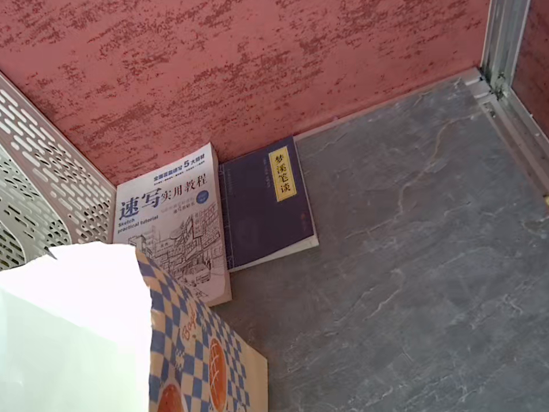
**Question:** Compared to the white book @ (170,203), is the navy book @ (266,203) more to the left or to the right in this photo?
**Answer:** right

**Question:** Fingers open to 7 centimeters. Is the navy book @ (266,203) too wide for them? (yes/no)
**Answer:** yes

